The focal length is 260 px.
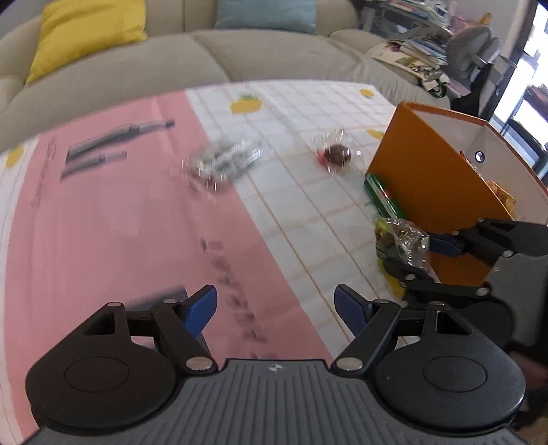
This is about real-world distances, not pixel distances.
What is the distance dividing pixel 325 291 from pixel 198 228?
13.0 cm

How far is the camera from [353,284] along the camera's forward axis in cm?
22.5

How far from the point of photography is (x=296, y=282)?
0.218 m

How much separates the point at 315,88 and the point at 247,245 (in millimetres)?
427

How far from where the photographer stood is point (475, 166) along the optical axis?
38.6 centimetres

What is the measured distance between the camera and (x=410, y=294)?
0.536 ft

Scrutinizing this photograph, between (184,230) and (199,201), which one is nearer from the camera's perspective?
(184,230)

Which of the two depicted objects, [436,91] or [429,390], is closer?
[429,390]

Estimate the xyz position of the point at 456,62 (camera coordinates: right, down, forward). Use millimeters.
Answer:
(924, -851, 840)

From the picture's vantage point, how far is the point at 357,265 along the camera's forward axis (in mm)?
238

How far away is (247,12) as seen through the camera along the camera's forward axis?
2.438ft

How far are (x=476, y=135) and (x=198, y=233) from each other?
20.24 inches

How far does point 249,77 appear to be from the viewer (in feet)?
1.641

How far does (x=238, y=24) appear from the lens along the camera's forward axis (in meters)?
0.771

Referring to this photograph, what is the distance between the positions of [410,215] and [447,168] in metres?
0.077

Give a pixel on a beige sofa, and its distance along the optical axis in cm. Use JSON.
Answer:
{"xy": [154, 65], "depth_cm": 46.8}

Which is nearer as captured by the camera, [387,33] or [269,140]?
[269,140]

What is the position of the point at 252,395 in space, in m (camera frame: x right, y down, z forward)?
(-0.005, 0.038, 0.049)
